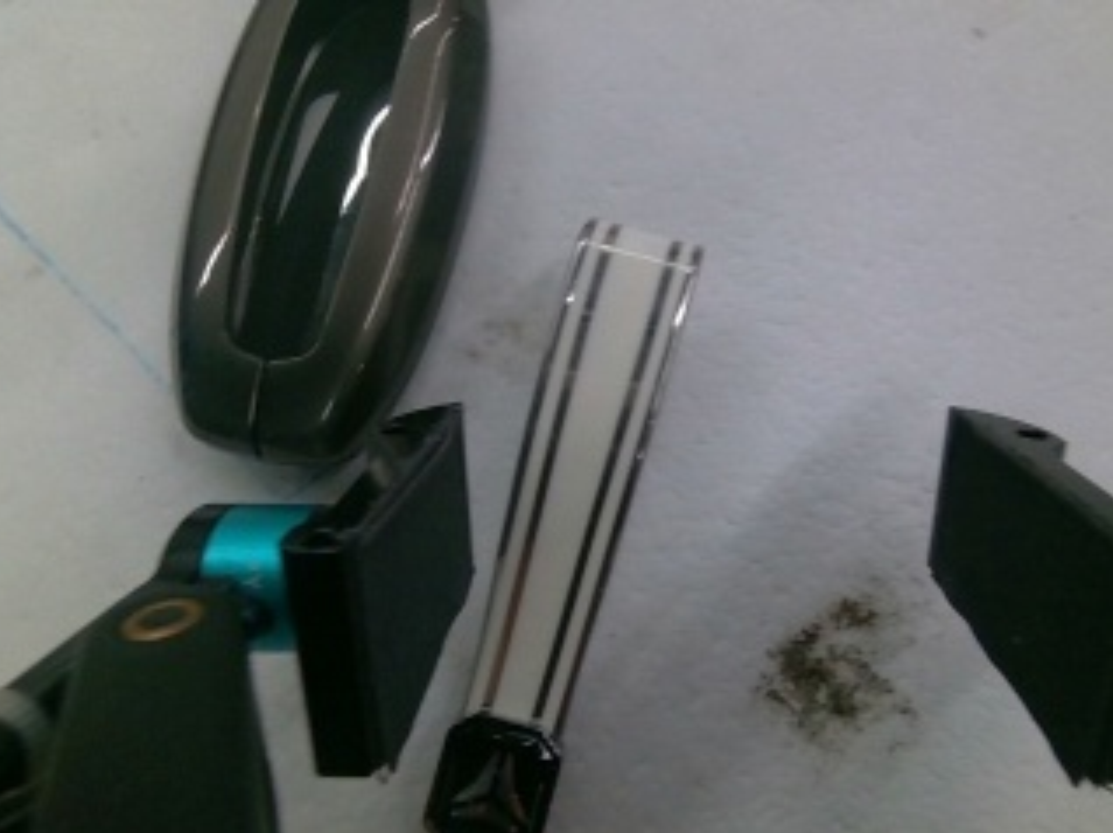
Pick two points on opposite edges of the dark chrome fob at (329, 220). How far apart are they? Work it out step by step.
Real size: about 3.8 cm
Opposite edges: (198, 191), (451, 247)
Size in pixels = sqrt((451 - 198)^2 + (247 - 191)^2) = 259 px
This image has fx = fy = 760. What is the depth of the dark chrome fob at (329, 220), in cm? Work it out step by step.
Depth = focal length * real size / size in pixels = 760 * 3.8 / 259 = 11.2 cm
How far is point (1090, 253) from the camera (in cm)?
13.2
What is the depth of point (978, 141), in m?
0.14
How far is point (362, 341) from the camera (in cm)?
10.8
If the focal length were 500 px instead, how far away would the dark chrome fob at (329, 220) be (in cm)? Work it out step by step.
Depth = focal length * real size / size in pixels = 500 * 3.8 / 259 = 7.3 cm
